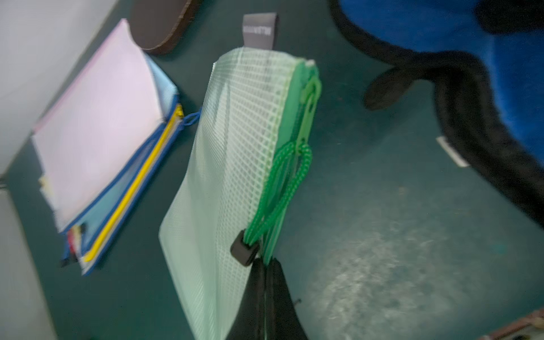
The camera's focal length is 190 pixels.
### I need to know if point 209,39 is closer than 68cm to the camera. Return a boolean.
true

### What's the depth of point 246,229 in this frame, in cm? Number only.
9.0

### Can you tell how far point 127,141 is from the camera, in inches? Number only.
13.0

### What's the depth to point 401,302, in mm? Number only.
207

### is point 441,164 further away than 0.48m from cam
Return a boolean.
false

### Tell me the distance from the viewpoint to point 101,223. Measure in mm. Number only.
335

